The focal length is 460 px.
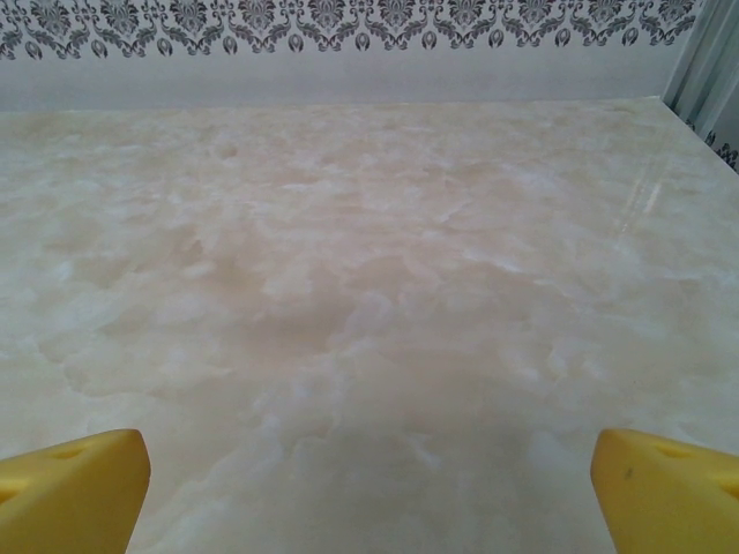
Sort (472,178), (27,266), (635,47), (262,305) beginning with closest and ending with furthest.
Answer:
(262,305) → (27,266) → (472,178) → (635,47)

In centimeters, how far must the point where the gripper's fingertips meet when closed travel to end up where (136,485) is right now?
4.8

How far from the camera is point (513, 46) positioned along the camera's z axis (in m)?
0.410

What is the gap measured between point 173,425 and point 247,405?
32mm

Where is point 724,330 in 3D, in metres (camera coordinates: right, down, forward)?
(0.175, 0.024, 0.222)

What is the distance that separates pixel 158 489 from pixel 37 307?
13.7 centimetres

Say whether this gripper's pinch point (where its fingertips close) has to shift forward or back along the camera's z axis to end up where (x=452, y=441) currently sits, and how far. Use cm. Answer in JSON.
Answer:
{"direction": "forward", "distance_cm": 9.3}

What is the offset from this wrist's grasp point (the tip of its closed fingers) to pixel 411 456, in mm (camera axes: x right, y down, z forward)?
(16, 35, 88)

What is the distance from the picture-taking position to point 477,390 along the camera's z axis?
0.202 meters

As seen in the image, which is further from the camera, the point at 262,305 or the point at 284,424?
the point at 262,305

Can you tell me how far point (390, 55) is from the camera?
1.360 ft

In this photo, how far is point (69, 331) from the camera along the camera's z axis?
0.231 metres

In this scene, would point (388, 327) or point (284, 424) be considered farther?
point (388, 327)

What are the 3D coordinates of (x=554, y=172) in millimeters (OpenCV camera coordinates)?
(133, -79, 325)

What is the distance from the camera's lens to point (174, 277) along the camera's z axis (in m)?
0.257

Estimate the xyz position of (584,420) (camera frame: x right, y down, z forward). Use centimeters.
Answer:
(9.1, 5.9, 19.1)

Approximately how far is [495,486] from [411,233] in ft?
0.505

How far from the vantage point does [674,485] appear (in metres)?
0.071

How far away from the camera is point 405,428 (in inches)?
7.48

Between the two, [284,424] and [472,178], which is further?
[472,178]

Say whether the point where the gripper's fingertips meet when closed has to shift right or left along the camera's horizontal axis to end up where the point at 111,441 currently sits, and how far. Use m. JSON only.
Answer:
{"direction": "left", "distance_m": 0.048}

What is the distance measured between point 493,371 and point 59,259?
257 mm

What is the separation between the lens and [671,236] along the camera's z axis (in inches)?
10.74

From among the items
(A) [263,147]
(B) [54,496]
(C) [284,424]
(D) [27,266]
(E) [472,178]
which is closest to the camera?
(B) [54,496]

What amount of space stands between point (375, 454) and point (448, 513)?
0.035 metres

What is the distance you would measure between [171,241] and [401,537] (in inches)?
8.38

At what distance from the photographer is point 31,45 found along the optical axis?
0.404 metres
